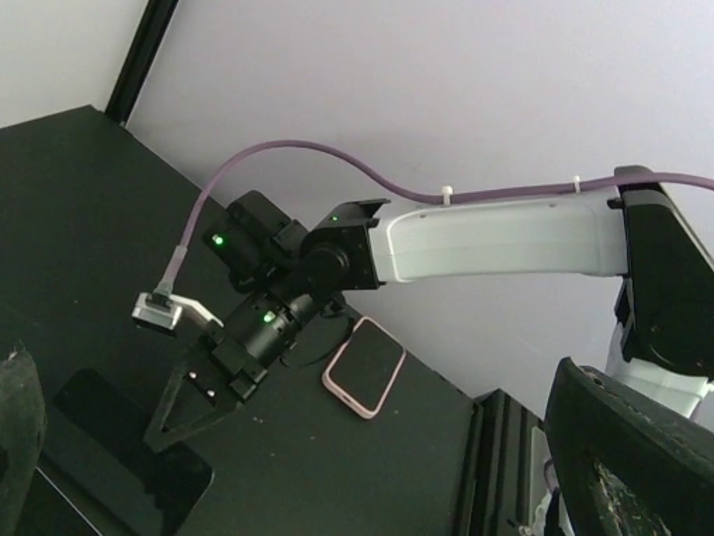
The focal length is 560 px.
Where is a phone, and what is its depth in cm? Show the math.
Position in the image: (361, 373)
Edges: (339, 349), (391, 385)
Size in pixels = √((391 − 339)² + (385 − 349)²) = 63 px
Real size ≈ 7.8 cm
Depth = focal length × real size ÷ size in pixels = 560 × 7.8 ÷ 63 = 69.3 cm
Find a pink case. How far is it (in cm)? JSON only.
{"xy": [329, 384], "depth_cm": 64.1}
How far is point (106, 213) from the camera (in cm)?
67.5
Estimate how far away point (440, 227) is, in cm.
42.2
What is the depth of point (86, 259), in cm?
60.5
